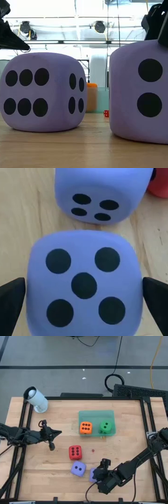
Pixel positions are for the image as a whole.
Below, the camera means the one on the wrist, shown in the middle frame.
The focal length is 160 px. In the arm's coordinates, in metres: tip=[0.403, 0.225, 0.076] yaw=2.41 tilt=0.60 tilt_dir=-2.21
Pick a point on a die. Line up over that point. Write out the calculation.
Die: pixel (33, 290)
Spot straight below the gripper: (83, 284)
Gap right in the image ≈ -0.033 m
Gap up in the image ≈ -0.004 m
Image right, in the arm's axes = (cos(yaw), sin(yaw)) = (cos(2.41), sin(2.41)) = (-0.744, 0.668)
Image up, in the arm's axes = (-sin(yaw), cos(yaw)) = (-0.668, -0.744)
Move = gap right × image right + gap up × image up = -0.033 × (-0.744, 0.668) + (-0.004) × (-0.668, -0.744) = (0.027, -0.019) m
Target = tip + move = (0.403, 0.225) + (0.027, -0.019) = (0.430, 0.206) m
Distance to move = √(0.027² + (-0.019)²) = 0.033 m
Lined up already (within 0.02 m)? 0.033 ≥ 0.02, so no
